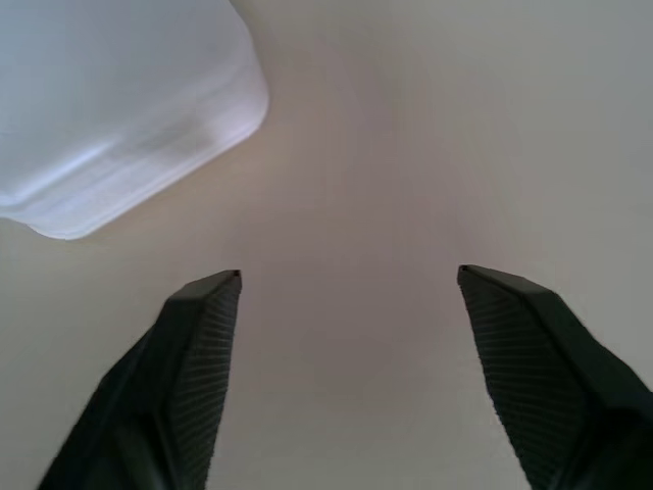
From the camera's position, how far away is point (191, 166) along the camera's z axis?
0.14 m

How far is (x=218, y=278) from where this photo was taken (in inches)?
3.60

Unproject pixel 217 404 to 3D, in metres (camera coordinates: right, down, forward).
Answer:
(-0.020, 0.032, 0.079)

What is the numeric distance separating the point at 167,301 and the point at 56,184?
0.07 m

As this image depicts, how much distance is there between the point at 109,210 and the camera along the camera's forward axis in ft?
0.44

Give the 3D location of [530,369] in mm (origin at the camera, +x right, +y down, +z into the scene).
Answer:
(36, 22, 69)

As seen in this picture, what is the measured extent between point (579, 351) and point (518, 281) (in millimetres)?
21

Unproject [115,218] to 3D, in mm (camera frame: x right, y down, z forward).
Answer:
(-72, -9, 141)

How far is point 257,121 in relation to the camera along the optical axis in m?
0.14

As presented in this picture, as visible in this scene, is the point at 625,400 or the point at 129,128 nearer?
the point at 625,400

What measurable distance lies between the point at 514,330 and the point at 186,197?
112 millimetres

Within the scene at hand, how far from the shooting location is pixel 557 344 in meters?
0.06

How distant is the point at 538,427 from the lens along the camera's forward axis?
68mm

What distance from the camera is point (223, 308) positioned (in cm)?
8.4

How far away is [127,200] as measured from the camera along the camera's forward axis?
136 millimetres

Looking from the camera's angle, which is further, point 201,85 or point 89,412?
point 201,85

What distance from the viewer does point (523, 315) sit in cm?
7.1

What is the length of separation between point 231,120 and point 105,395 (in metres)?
0.10

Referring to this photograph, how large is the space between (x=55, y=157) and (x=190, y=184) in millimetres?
43
